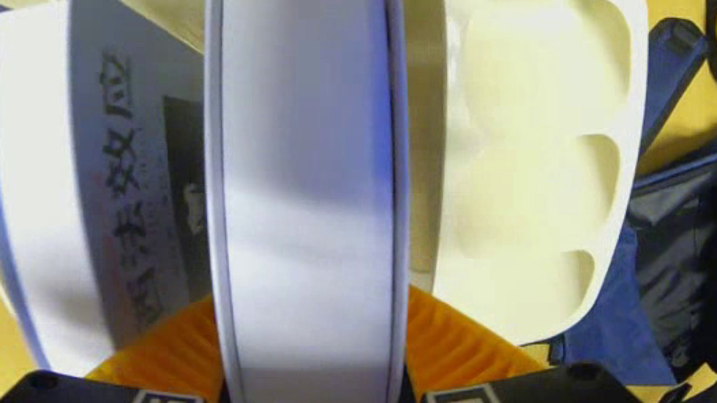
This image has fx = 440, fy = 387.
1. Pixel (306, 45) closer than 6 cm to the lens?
no
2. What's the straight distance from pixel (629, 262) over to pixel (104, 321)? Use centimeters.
about 38.4 cm
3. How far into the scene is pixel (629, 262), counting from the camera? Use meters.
about 0.331 m
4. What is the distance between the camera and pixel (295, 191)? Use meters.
about 0.093 m
